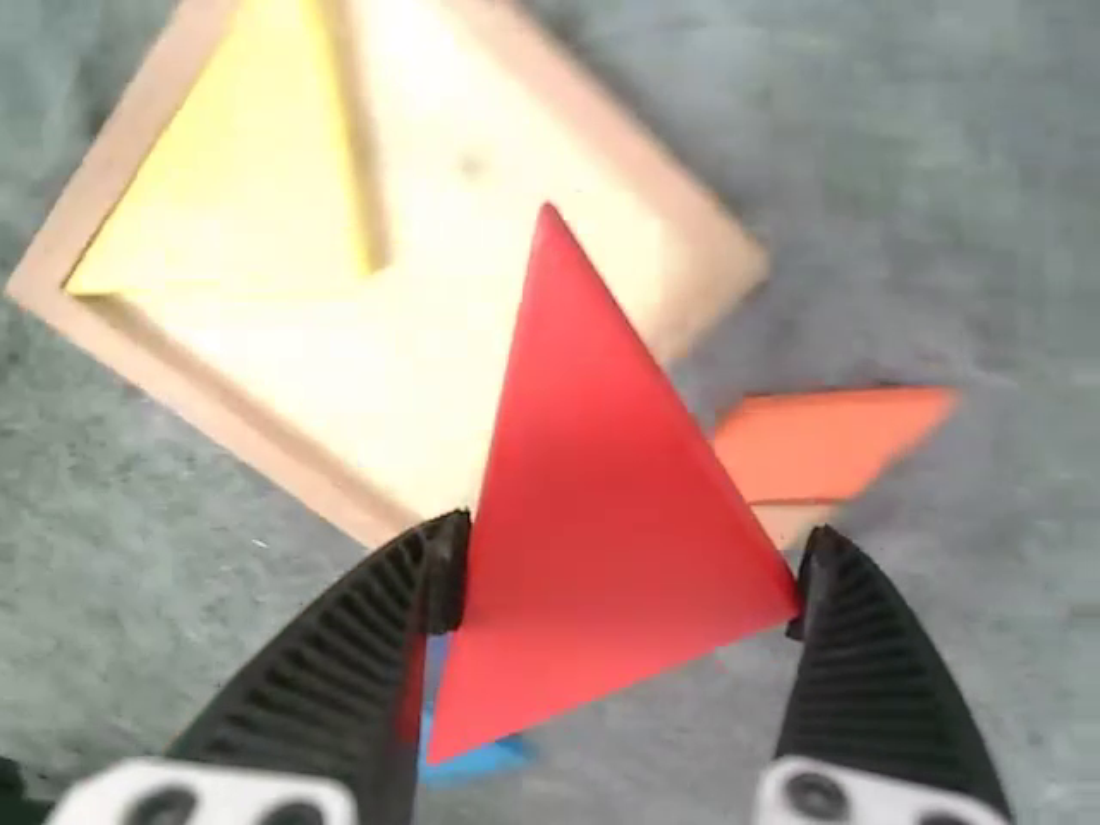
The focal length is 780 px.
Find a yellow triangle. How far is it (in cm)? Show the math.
Location: (243, 205)
Edge pixels: (218, 50), (218, 293)
Apparent size = 293 - 50 = 243 px
Actual size ≈ 5.1 cm
Depth = focal length × actual size / apparent size = 780 × 5.1 / 243 = 16.4 cm
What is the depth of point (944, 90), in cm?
16.5
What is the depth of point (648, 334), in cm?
18.3
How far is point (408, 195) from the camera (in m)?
0.17
